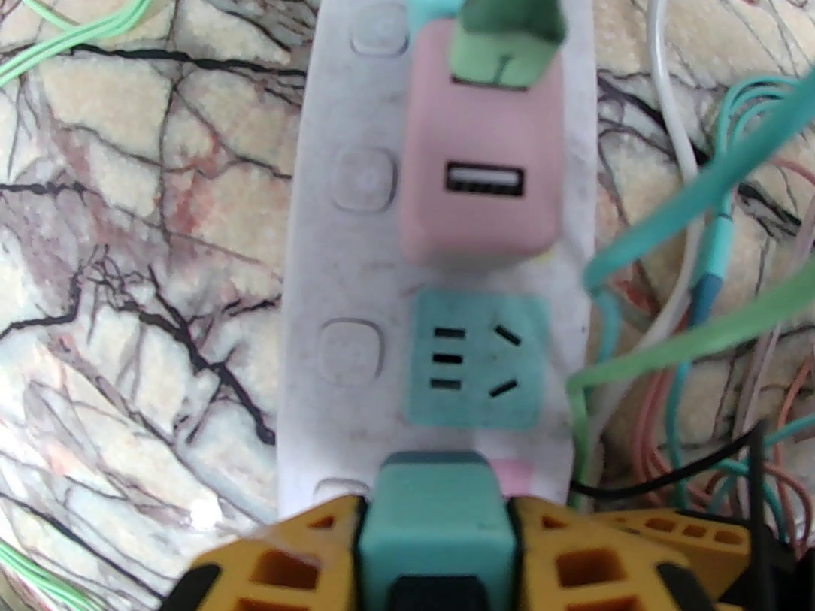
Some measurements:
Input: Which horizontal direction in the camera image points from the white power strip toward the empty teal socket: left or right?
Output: Right.
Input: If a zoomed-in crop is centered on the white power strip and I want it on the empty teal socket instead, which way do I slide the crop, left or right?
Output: Right.
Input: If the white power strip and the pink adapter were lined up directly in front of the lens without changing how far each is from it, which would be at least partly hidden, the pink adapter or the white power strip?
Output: The white power strip.
